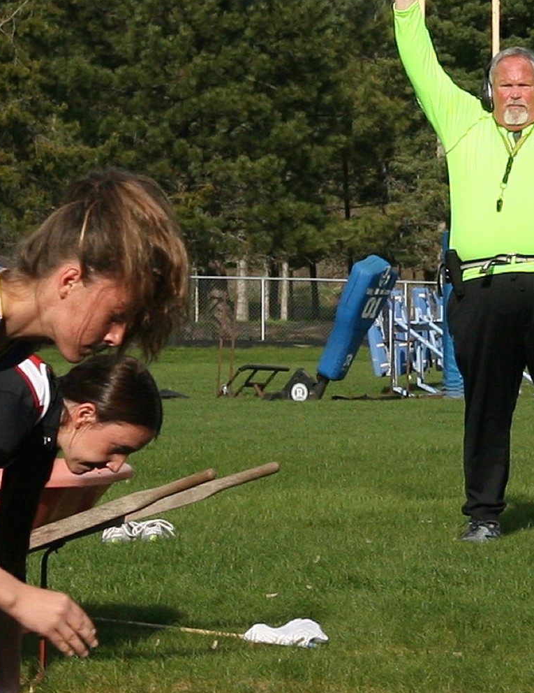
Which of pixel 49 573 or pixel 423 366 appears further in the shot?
pixel 423 366

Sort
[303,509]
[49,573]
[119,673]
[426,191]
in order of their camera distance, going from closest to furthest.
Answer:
[119,673]
[49,573]
[303,509]
[426,191]

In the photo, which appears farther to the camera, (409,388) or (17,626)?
(409,388)

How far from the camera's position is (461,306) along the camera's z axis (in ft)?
30.5

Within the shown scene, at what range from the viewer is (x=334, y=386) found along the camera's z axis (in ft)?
105

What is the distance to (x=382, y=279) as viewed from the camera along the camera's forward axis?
29.6 m

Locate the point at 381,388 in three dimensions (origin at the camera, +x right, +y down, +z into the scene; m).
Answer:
(1.93, 0.70, 31.51)

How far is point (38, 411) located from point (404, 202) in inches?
2211

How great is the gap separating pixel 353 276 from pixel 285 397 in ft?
9.10

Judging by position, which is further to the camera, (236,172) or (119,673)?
(236,172)

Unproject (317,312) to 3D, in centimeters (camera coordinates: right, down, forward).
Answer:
(119, -80, 4412)

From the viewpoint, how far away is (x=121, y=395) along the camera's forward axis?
5334 mm

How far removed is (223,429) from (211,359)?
22.5 metres

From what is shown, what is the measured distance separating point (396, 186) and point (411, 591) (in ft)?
181

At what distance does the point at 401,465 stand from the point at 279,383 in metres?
17.6

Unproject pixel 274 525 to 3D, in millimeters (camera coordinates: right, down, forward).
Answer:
(44, 1035, 10797)

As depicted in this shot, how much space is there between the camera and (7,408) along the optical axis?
4655 mm

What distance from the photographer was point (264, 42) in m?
49.5

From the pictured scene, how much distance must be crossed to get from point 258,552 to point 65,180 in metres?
40.0

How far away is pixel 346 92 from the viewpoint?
169ft

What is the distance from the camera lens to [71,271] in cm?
382

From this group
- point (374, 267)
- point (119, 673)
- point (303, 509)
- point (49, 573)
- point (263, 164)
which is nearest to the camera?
point (119, 673)

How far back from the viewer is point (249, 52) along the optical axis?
4908cm
